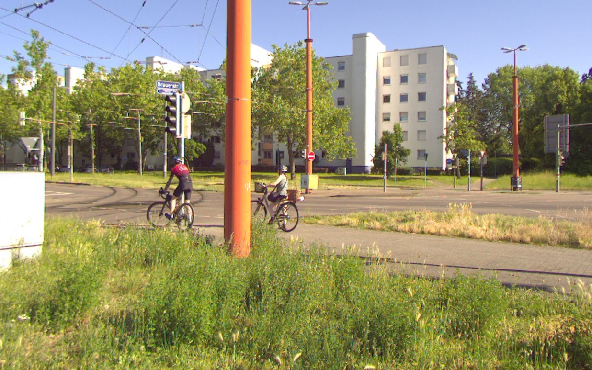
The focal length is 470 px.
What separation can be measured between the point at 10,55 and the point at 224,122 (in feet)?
144

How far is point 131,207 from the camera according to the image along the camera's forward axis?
1825 centimetres

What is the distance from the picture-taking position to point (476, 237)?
10751 mm

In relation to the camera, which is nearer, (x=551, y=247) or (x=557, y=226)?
(x=551, y=247)

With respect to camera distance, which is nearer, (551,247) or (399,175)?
(551,247)

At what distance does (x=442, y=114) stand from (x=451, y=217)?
64.1 meters

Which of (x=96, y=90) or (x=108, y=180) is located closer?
(x=108, y=180)

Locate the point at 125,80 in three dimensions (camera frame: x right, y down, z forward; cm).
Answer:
(-2012, -1187, 5385)

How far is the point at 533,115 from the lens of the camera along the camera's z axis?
79020mm

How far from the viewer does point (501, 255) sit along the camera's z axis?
8.49 metres

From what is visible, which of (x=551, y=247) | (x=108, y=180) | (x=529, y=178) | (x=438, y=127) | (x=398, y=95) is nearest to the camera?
(x=551, y=247)

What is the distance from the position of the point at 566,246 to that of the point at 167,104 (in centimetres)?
969

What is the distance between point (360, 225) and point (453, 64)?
2701 inches

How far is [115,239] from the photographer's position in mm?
7972

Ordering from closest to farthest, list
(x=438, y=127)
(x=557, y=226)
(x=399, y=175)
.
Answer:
(x=557, y=226), (x=399, y=175), (x=438, y=127)

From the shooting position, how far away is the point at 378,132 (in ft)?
244

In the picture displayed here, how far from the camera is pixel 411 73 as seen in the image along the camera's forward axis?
7203cm

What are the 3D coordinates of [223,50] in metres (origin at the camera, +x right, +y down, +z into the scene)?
(-1.17, -2.09, 7.42)

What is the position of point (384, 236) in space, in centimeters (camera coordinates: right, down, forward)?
(191, 108, 1049)

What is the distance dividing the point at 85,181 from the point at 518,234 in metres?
35.0

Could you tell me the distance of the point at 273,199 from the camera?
12.2 m

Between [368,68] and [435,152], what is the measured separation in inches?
613

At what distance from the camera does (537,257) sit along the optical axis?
834 centimetres
